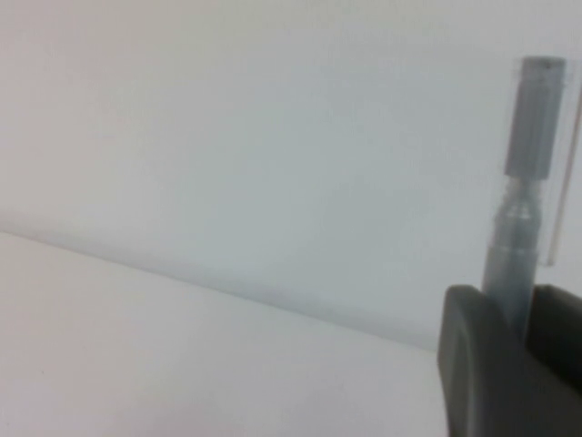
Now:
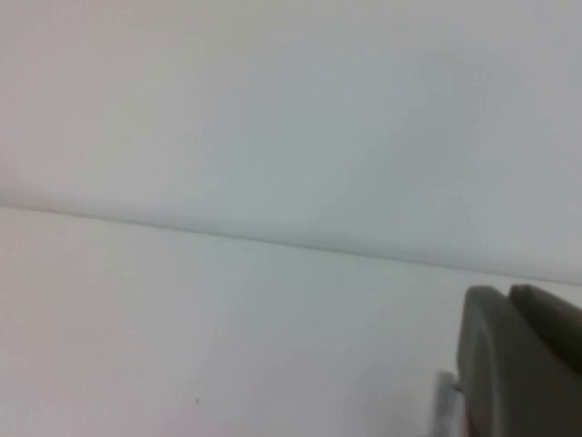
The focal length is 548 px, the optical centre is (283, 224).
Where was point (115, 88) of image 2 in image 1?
[29, 68]
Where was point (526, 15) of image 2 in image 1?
[522, 59]
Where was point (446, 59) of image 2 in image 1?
[424, 96]
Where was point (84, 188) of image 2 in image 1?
out of view
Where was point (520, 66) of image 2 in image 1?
[504, 116]
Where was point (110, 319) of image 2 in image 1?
out of view
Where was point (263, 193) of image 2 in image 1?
[181, 225]
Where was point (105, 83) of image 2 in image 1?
[19, 59]
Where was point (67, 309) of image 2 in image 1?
out of view
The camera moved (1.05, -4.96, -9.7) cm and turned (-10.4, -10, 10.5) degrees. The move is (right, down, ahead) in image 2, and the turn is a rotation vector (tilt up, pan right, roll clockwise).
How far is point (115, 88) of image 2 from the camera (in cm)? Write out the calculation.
Same point in image 1: (29, 68)
Lens distortion: small
Corrected for the turn = (29, 68) rotated by (10.4, 10, -10.5) degrees = (93, 10)
Shift in y = 10 − 88 = -78 px
Pixels from centre = 10 − 224 = -214 px
Depth = (focal length × move down − pixels from centre × move ahead) / shift = (548 × (-4.96) − (-214) × (-9.7)) / (-78) = (-2718.08 − 2075.8) / (-78) = -4793.88 / (-78) = 61.5 cm
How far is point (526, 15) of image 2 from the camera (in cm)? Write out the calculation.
Same point in image 1: (522, 59)
Lens distortion: small
Corrected for the turn = (522, 59) rotated by (10.4, 10, -10.5) degrees = (622, -141)
Shift in y = -141 − 15 = -156 px
Pixels from centre = -141 − 224 = -365 px
Depth = (focal length × move down − pixels from centre × move ahead) / shift = (548 × (-4.96) − (-365) × (-9.7)) / (-156) = (-2718.08 − 3540.5) / (-156) = -6258.58 / (-156) = 40.1 cm
